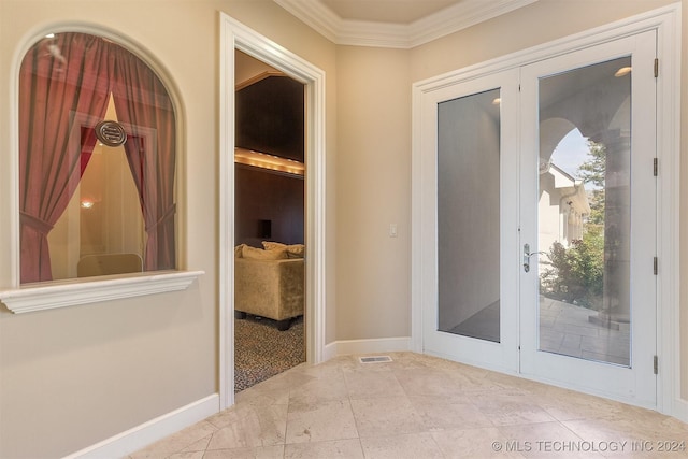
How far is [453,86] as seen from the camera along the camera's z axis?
297cm

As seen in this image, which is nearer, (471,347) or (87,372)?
(87,372)

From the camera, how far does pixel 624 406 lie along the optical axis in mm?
2174

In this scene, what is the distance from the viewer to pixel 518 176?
8.67 feet

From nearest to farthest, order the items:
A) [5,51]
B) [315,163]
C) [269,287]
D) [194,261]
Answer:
1. [5,51]
2. [194,261]
3. [315,163]
4. [269,287]

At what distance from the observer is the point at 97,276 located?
1.71 m

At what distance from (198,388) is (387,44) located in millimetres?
3231

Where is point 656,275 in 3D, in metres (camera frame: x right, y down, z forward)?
(1.98, 0.29, 2.12)

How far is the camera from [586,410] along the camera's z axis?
214cm

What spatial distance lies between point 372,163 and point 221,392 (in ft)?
7.31

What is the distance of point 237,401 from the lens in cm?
228

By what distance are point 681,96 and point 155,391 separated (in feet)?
11.6

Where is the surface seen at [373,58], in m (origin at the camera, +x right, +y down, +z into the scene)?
(0.28, -1.62, 3.18)

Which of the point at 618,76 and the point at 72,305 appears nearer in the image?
the point at 72,305

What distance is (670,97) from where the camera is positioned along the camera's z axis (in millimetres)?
2053

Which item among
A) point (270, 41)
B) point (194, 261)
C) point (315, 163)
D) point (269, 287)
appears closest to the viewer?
point (194, 261)

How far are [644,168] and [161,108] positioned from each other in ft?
9.89

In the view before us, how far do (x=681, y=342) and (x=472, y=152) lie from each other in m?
1.87

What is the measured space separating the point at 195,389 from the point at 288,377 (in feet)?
2.64

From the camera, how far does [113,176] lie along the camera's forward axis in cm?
178

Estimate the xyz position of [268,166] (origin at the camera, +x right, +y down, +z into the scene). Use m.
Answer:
(-1.77, -1.48, 7.82)

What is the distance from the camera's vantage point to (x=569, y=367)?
7.97 ft
